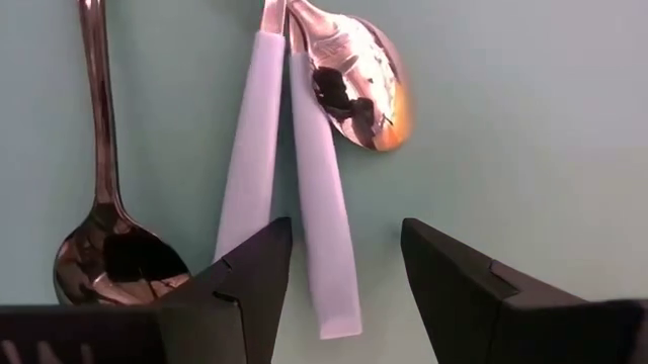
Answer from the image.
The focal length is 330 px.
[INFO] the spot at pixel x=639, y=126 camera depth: 106 millimeters
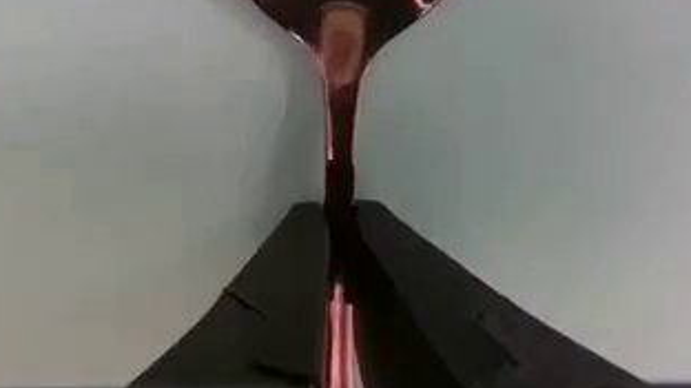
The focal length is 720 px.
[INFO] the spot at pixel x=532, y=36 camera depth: 110 millimeters
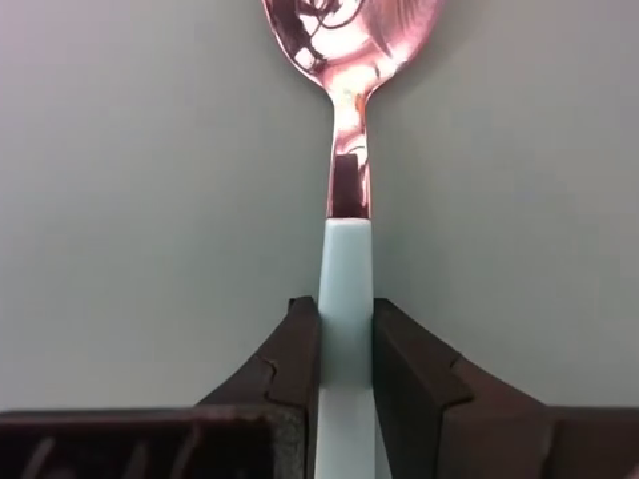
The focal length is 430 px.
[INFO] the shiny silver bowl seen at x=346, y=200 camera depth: 97 millimeters
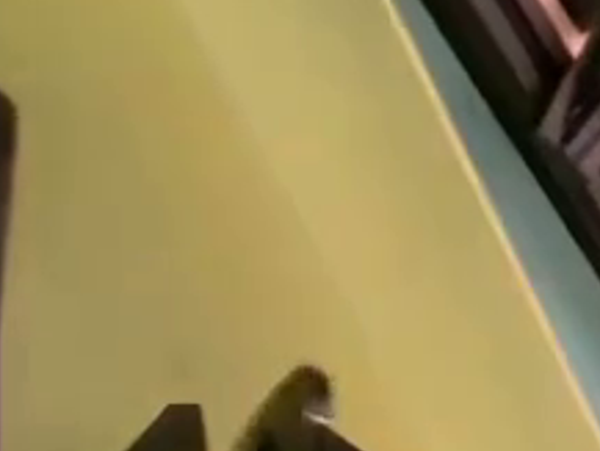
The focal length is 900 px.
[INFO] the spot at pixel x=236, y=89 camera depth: 230 millimeters
